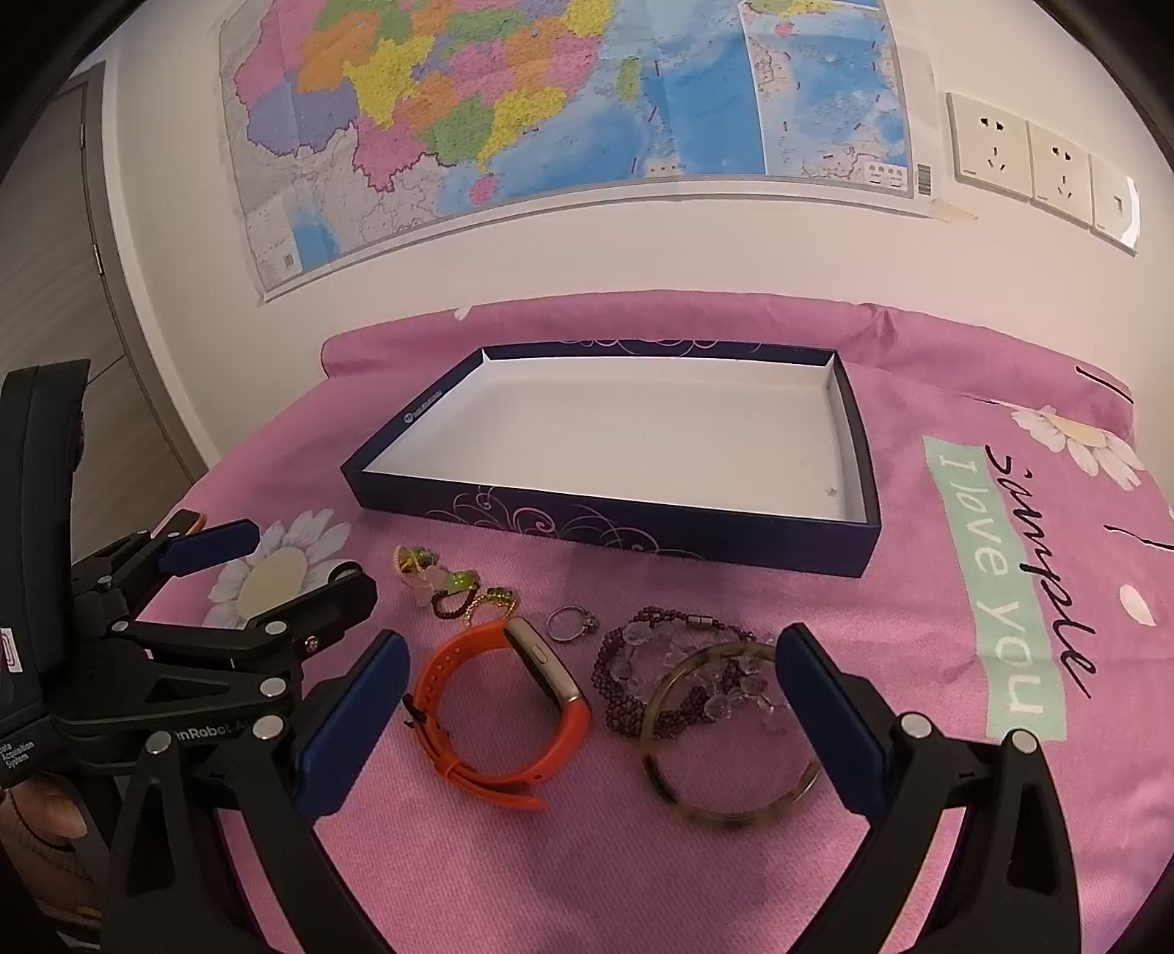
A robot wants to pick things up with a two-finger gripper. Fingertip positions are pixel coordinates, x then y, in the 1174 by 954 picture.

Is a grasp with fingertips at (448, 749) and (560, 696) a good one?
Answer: No

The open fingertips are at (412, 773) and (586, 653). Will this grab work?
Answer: Yes

